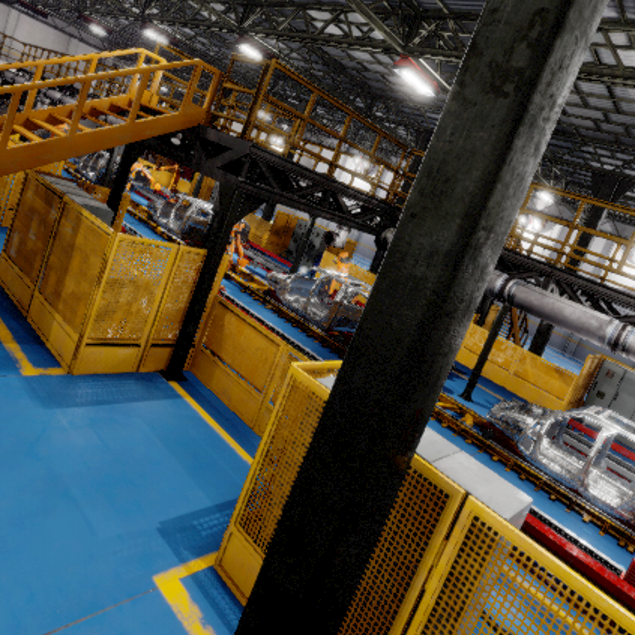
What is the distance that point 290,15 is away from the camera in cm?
1488

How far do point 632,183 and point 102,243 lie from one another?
51.3 ft

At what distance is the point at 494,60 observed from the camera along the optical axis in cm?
210

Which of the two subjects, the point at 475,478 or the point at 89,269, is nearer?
the point at 475,478

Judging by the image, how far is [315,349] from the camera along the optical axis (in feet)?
42.4

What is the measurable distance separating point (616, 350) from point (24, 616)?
25.1 feet

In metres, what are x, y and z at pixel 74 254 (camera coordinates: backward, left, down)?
(-8.06, 3.75, -1.04)

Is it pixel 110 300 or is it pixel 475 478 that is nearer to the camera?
pixel 475 478

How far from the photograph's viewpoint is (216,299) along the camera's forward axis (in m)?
8.84

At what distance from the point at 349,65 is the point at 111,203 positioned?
1301 cm

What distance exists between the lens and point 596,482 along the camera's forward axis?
979 centimetres

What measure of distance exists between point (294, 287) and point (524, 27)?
43.1 ft

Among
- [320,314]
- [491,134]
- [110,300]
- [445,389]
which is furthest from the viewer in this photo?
[320,314]

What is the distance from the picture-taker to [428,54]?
11287mm

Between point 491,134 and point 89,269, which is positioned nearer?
point 491,134

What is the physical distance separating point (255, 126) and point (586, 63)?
854 cm

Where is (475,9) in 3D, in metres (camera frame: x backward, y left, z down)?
(-10.39, -3.73, -7.27)

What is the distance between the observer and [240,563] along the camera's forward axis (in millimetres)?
4985

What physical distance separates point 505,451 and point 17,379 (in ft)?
28.6

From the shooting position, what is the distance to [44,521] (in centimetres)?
513

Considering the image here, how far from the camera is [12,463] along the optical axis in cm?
572

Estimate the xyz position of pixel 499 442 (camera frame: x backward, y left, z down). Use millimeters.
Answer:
(-10187, -3969, 2665)

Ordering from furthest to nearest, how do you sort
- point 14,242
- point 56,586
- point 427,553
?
point 14,242, point 56,586, point 427,553
